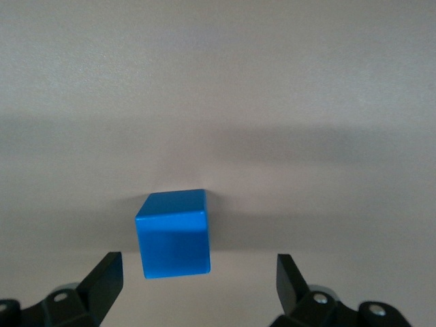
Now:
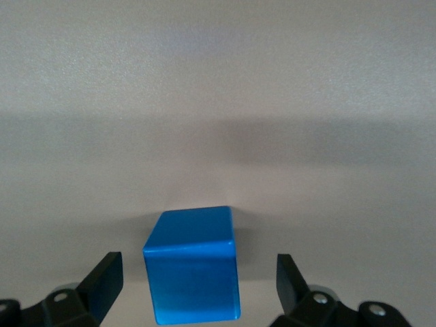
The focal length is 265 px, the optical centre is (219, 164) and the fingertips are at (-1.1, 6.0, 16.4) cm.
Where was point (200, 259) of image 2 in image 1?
[180, 225]
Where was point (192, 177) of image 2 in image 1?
[174, 166]
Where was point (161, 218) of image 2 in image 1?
[148, 198]
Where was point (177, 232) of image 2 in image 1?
[162, 207]
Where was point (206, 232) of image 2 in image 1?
[185, 206]
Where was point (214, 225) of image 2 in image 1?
[192, 202]
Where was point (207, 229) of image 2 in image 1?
[186, 205]
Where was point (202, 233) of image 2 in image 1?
[182, 207]
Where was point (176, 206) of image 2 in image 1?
[161, 189]
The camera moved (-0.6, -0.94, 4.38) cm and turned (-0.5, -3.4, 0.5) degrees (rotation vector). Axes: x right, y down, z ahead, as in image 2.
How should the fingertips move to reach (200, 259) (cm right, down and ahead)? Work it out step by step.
In image 1: (180, 225)
Lens distortion: small
With the camera's turn undone = (180, 225) rotated by (0.5, 3.4, -0.5) degrees = (197, 222)
Shift in y = 222 - 259 = -37 px
Pixels from centre = 222 - 164 = 58 px
Depth = (focal length * move down - pixels from centre * move ahead) / shift = (265 * (-0.94) - 58 * 4.38) / (-37) = (-249.1 - 254.04) / (-37) = -503.14 / (-37) = 13.6 cm
Right of the camera = (x - centre x) * depth / focal length = (200 - 219) * 13.6 / 265 = -1.0 cm
Down from the camera = (y - centre y) * depth / focal length = (259 - 164) * 13.6 / 265 = 4.9 cm
Offset = (right, down, depth) - fingertips = (-1.0, 4.9, 13.6) - (-1.1, 6.0, 16.4) = (0.1, -1.1, -2.8) cm
Would closing now pinch that exact spot? maybe
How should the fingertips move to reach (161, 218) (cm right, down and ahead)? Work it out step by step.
In image 1: (148, 198)
Lens distortion: small
With the camera's turn undone = (148, 198) rotated by (0.5, 3.4, -0.5) degrees = (165, 196)
Shift in y = 196 - 218 = -22 px
Pixels from centre = 196 - 164 = 32 px
Depth = (focal length * move down - pixels from centre * move ahead) / shift = (265 * (-0.94) - 32 * 4.38) / (-22) = (-249.1 - 140.16) / (-22) = -389.26 / (-22) = 17.7 cm
Right of the camera = (x - centre x) * depth / focal length = (161 - 219) * 17.7 / 265 = -3.9 cm
Down from the camera = (y - centre y) * depth / focal length = (218 - 164) * 17.7 / 265 = 3.6 cm
Offset = (right, down, depth) - fingertips = (-3.9, 3.6, 17.7) - (-1.1, 6.0, 16.4) = (-2.8, -2.4, 1.3) cm
Would closing now pinch that exact spot? no
